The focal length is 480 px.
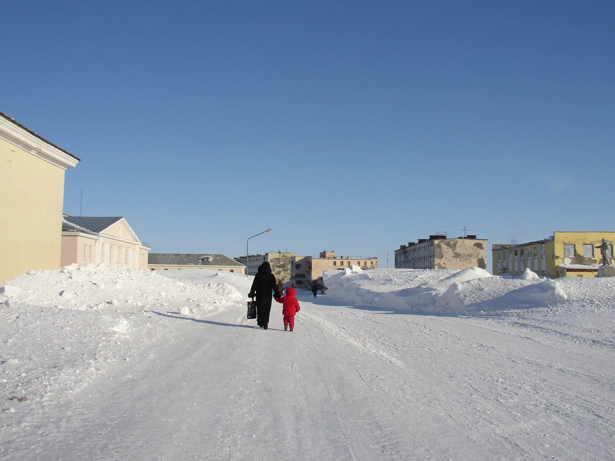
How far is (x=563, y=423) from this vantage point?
4.73 m

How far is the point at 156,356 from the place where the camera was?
8.02 metres

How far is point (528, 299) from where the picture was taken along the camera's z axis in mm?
18359

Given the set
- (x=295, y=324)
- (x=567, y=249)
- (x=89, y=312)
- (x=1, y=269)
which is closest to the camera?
(x=89, y=312)

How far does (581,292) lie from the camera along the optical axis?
57.6ft

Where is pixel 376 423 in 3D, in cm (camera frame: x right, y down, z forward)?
(66, 185, 466)

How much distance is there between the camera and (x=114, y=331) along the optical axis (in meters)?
9.70

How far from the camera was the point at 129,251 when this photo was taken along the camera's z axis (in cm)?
5009

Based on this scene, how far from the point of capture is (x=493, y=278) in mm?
23703

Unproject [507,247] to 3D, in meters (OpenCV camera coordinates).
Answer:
(32.94, 2.79, 79.81)

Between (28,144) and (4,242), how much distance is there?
3992 millimetres

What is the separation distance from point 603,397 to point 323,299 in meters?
38.4

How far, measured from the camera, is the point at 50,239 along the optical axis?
20.8m

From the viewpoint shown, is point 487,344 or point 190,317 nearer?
point 487,344

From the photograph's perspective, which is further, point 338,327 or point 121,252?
point 121,252

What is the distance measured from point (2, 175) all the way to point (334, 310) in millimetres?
14706

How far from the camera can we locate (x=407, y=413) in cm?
499

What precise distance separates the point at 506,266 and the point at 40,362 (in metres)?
77.7

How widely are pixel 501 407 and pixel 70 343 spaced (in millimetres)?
6835

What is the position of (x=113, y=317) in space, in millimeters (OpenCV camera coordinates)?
(-4554, 2039, 11352)

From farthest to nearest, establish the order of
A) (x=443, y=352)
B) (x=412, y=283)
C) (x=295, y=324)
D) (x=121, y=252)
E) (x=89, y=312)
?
(x=121, y=252) → (x=412, y=283) → (x=295, y=324) → (x=89, y=312) → (x=443, y=352)

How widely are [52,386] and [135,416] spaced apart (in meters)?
1.60

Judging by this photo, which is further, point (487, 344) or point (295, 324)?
point (295, 324)
